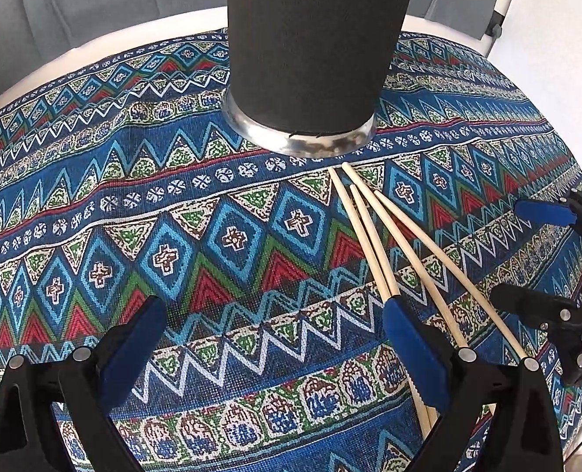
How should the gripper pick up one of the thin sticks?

Close gently around the middle of a single stick and lift slowly so it doesn't snap or drag the others along.

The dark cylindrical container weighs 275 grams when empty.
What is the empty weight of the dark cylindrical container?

275 grams

which is nearer, the blue patterned tablecloth at pixel (143,244) or the point at (157,87)

The blue patterned tablecloth at pixel (143,244), by the look of it.

Depth to the black cylindrical holder at pixel (314,39), please. Answer in cm.

Roughly 10.2 centimetres.

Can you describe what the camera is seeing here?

A dark cylinder with a metallic base rim stands on a cloth covered in zigzags, diamonds and other bold patterns. Several thin, light wooden sticks lie in front of it, and gripper fingers with blue pads reach in from the bottom of the view.

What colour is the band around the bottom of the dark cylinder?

Shiny silver

